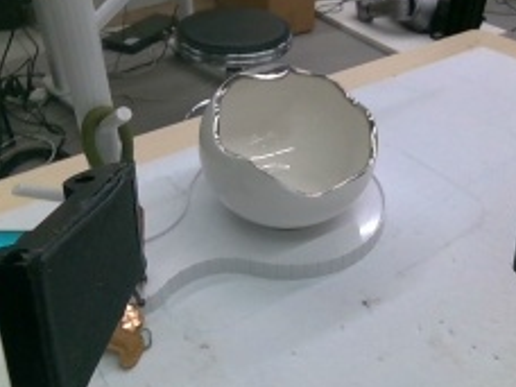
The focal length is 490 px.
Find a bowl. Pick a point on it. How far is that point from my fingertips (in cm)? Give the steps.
Where the fingertips would meet: at (322, 197), depth ≈ 11.4 cm
Bowl: at (288, 132), depth ≈ 41.7 cm
Forward = object depth − fingertip depth = 41.7 − 11.4 = 30.3 cm
Right of the fingertips ≈ -0.3 cm
Down from the fingertips ≈ -3.5 cm
Distance = √(forward² + right² + down²) = √(30.3² + (-0.3)² + (-3.5)²) = 30.5 cm
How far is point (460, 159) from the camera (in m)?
0.49
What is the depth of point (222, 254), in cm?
36.3
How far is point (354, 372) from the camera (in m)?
0.30
